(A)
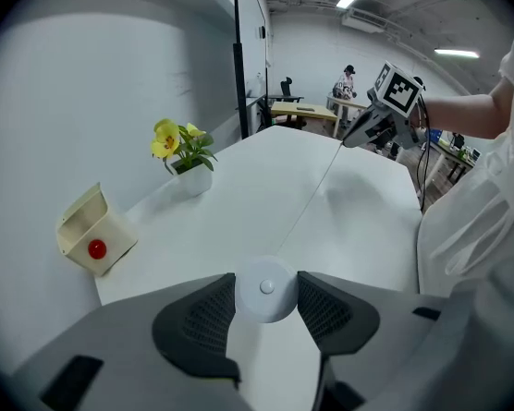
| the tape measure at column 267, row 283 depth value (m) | 0.092 |
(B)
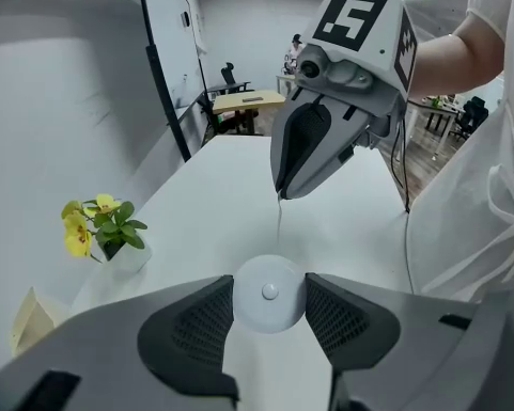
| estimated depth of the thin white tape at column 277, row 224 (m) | 0.289 |
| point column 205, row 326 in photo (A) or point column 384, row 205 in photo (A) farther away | point column 384, row 205 in photo (A) |
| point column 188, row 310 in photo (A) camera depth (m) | 0.045 |
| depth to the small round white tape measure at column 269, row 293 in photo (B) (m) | 0.106 |
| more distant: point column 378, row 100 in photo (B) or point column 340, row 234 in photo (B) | point column 340, row 234 in photo (B) |
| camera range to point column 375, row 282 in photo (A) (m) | 0.146 |
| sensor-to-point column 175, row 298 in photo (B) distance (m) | 0.072 |
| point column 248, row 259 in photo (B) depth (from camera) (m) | 0.251 |
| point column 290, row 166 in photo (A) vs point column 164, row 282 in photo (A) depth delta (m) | 0.176 |
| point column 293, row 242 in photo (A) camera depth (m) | 0.207 |
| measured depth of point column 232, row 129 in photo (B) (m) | 2.043 |
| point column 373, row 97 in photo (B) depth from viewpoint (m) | 0.089 |
